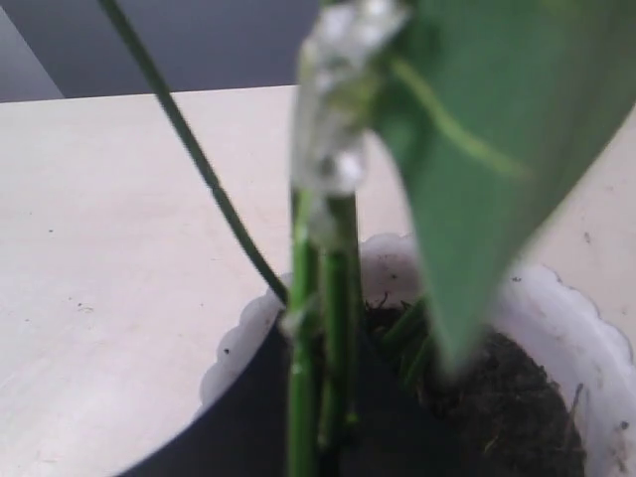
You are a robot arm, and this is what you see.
Q: What's the distance between the spot at (157, 263) and the soil at (517, 398)? In centimeters, please.
A: 20.7 centimeters
Q: The soil at (517, 398) is how far from the camera? In centimeters, please.
A: 14.5 centimeters
Q: How far is the spot at (50, 406) from where the picture was taken? In centimeters, please.
A: 24.0 centimeters
Q: How far off is the spot at (40, 140) from whoever took this picture? In centimeters, please.
A: 39.7 centimeters
Q: The spot at (157, 263) or the spot at (70, 156), which one's closer?
A: The spot at (157, 263)
